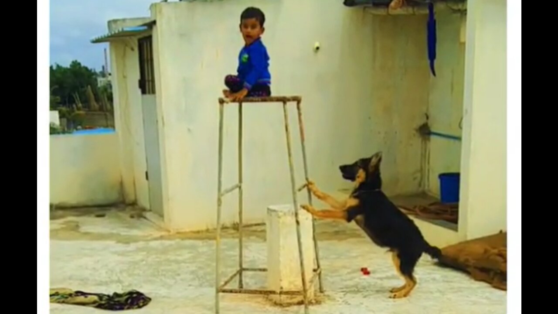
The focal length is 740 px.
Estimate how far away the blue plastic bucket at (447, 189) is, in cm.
599.6
